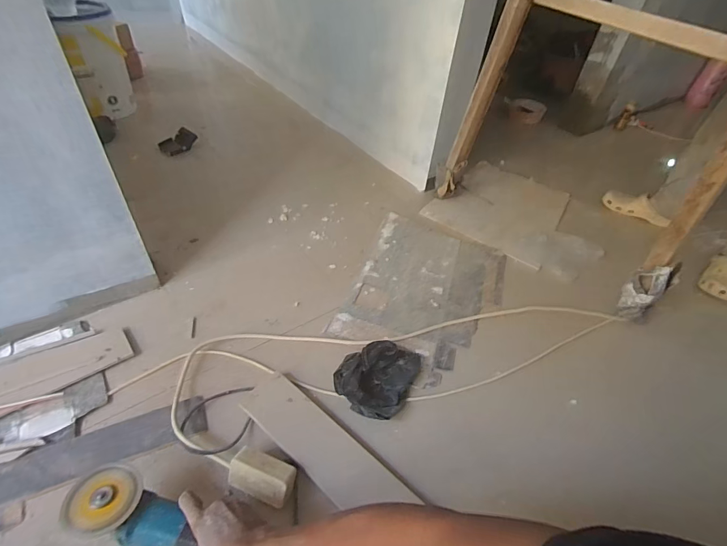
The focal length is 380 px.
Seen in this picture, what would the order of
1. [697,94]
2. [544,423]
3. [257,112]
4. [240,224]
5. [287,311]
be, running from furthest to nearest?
1. [697,94]
2. [257,112]
3. [240,224]
4. [287,311]
5. [544,423]

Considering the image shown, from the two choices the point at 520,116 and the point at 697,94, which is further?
the point at 697,94

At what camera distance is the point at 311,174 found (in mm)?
1361

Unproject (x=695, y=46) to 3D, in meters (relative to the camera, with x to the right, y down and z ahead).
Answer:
(0.599, -0.409, 0.692)

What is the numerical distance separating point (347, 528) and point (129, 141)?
1503 millimetres

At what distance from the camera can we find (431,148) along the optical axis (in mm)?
1246

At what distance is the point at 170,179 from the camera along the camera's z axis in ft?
4.113

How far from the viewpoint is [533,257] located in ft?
3.749

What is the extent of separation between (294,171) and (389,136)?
1.181ft

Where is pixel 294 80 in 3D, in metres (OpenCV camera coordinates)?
(-0.317, -0.887, 1.767)

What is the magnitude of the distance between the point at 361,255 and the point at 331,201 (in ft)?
0.891

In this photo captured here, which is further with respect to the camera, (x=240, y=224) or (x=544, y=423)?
(x=240, y=224)

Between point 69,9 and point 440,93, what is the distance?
1342 mm

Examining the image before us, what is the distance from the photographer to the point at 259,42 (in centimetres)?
188.9

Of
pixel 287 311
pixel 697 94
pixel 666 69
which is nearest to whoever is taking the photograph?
pixel 287 311

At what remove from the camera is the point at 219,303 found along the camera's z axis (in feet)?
3.097

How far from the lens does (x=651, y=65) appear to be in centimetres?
165.8

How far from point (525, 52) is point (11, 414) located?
2624 mm

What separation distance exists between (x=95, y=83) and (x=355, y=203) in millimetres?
1077

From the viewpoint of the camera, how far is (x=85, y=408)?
28.18 inches

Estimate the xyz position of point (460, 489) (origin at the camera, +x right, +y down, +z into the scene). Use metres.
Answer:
(0.176, 0.390, 0.694)

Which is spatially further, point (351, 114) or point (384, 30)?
point (351, 114)

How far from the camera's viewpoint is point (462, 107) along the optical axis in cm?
115.1
